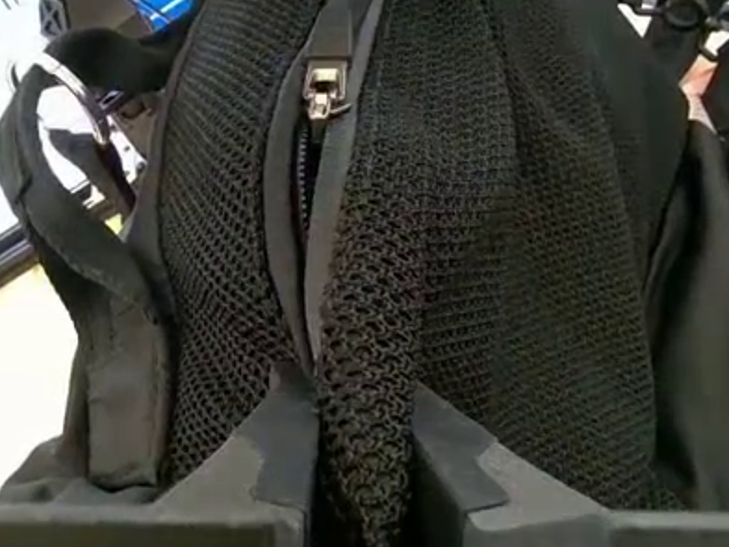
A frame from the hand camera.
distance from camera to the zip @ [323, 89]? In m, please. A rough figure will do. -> 0.11
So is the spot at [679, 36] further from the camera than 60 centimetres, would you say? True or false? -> false
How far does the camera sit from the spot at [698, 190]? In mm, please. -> 291
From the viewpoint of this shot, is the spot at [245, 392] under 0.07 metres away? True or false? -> false
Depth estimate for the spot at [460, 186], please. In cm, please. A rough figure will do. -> 13
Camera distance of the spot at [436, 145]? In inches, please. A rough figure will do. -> 5
